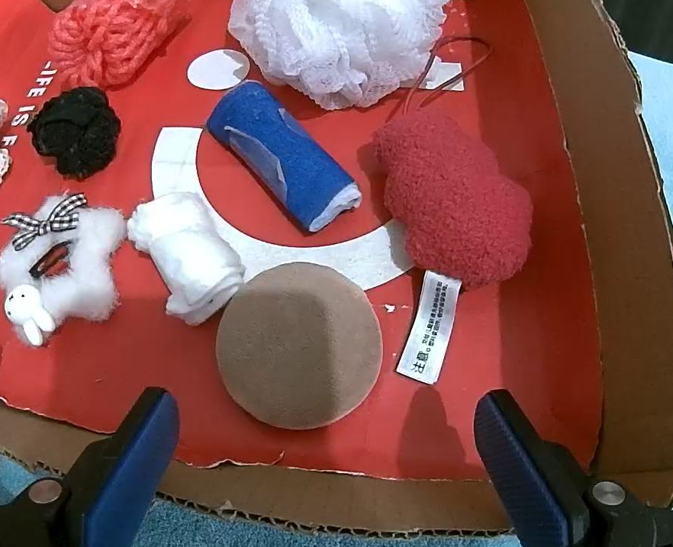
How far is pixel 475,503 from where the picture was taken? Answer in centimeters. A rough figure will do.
11 cm
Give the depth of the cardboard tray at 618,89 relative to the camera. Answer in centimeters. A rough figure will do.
11 cm
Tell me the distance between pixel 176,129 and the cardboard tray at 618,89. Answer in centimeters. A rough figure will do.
18 cm
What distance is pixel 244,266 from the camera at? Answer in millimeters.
157 mm
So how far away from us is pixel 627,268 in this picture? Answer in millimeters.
109 mm
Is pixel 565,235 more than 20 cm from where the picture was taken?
nope
